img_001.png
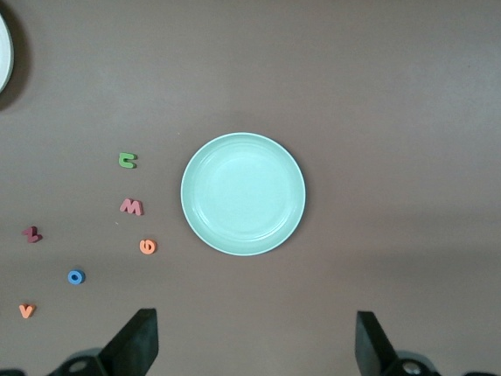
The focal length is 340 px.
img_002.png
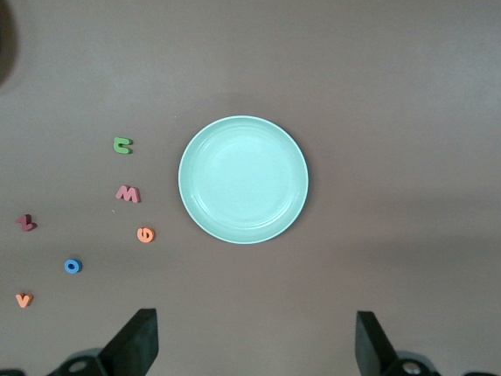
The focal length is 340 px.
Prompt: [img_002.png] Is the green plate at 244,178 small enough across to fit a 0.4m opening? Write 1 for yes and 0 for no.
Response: 1

